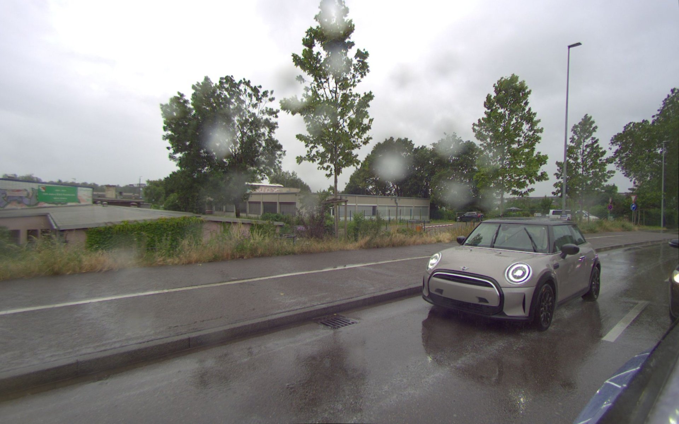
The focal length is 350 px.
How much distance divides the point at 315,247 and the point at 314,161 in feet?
10.6

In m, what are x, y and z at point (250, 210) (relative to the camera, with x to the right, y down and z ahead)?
(-13.69, 0.43, 57.12)

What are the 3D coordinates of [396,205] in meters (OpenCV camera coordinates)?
(10.46, -0.34, 59.82)

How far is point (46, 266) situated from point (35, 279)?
0.57 meters

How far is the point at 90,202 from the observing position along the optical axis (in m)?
47.3

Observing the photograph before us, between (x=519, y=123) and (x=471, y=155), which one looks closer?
(x=519, y=123)

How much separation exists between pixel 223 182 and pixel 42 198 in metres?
30.2

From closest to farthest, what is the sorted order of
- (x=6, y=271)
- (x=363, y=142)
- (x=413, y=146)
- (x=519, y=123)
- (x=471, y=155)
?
(x=6, y=271) < (x=363, y=142) < (x=519, y=123) < (x=471, y=155) < (x=413, y=146)

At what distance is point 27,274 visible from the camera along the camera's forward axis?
617 centimetres

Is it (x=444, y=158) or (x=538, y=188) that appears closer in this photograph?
(x=538, y=188)

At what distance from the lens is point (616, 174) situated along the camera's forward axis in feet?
86.0

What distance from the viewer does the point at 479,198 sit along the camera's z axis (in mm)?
62444

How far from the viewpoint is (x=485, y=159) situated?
2003cm

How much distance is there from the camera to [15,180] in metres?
42.5

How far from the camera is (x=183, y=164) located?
110 feet

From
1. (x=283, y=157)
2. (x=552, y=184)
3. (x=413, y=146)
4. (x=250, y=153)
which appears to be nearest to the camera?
(x=552, y=184)

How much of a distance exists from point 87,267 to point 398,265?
650 cm

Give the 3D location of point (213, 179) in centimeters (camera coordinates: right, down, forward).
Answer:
(-1068, -241, 3089)

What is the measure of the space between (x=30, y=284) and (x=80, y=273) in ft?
2.96

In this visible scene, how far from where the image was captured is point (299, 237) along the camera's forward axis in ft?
38.1

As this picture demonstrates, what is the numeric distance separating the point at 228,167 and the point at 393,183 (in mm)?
48113

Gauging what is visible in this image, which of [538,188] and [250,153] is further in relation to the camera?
[250,153]

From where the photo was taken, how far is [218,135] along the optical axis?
108 ft
